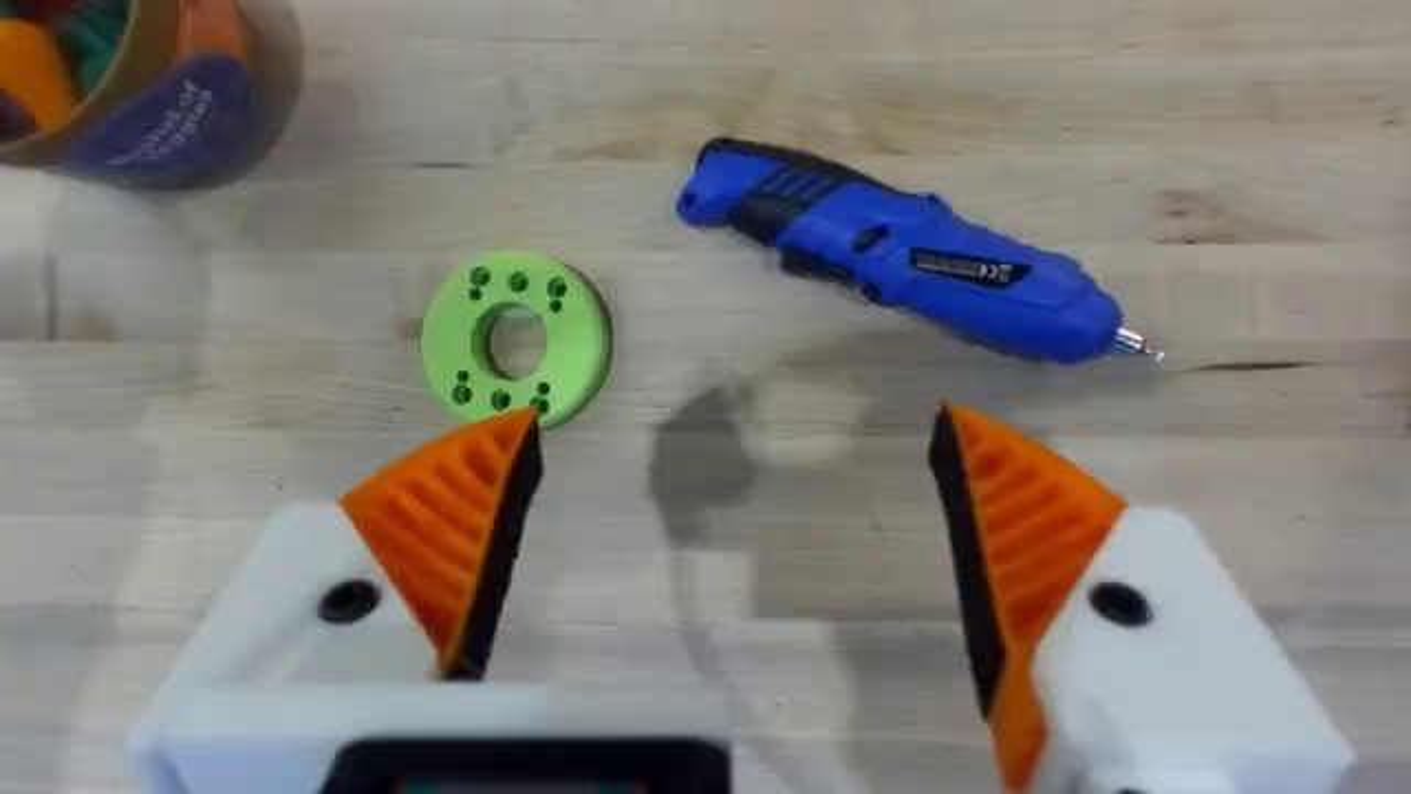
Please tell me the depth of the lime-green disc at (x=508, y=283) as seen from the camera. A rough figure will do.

approximately 39 cm

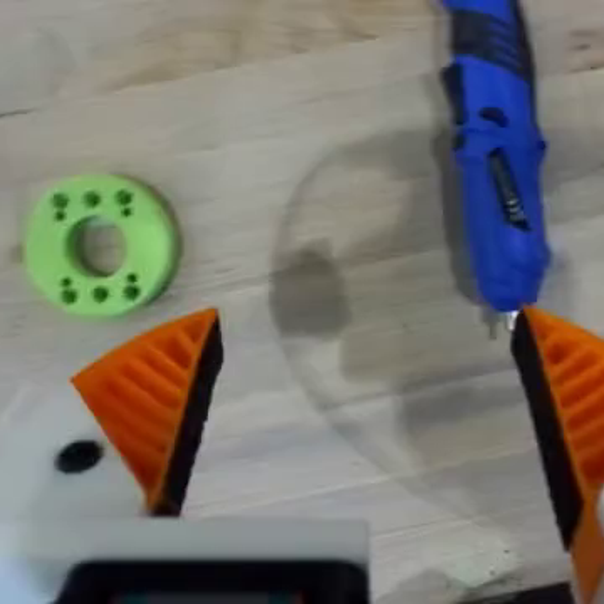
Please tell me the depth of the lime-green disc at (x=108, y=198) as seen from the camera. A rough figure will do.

approximately 37 cm

